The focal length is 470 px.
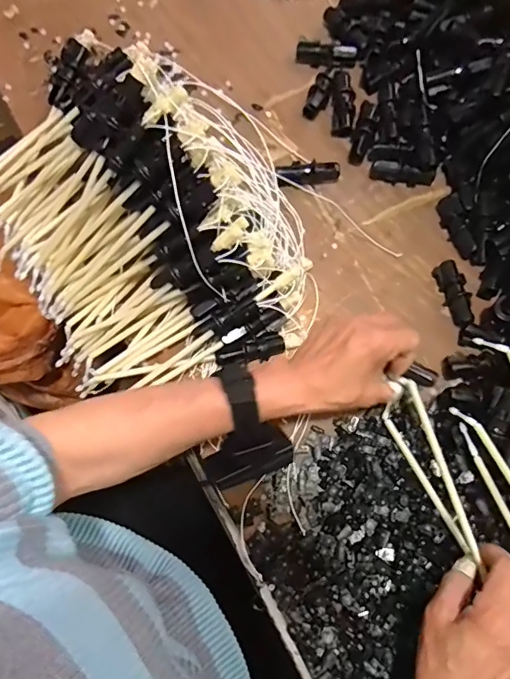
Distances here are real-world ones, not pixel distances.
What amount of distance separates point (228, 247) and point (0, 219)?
0.249 metres

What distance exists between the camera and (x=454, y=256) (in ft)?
1.604

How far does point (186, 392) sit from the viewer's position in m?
0.345

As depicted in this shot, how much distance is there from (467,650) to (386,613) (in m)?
0.094

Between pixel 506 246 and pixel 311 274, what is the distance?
189 millimetres

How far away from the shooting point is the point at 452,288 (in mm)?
463

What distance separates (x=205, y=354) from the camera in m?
0.447

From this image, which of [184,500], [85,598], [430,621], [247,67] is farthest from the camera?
[247,67]

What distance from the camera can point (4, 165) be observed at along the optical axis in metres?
0.507

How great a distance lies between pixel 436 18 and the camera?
0.503m

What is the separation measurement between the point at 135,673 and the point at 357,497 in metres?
0.238

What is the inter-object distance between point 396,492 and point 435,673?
145 mm

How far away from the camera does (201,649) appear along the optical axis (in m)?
0.356

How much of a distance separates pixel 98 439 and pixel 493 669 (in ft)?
0.990

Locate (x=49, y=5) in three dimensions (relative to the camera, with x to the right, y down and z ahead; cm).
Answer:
(-23.5, -38.1, 60.2)

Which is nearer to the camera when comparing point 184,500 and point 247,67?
point 184,500

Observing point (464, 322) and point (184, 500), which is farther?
point (184, 500)

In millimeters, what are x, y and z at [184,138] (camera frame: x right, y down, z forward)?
(-54, -155, 390)

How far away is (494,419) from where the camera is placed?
0.388m

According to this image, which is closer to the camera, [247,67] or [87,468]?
[87,468]

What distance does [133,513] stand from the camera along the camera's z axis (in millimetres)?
503

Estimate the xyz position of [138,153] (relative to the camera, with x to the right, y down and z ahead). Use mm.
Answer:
(-92, -146, 400)

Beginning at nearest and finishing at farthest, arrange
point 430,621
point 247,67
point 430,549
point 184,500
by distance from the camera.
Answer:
point 430,621, point 430,549, point 184,500, point 247,67
